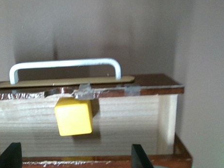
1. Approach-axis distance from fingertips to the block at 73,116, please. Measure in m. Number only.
0.11
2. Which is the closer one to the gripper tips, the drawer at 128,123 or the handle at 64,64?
handle
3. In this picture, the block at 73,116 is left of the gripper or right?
left
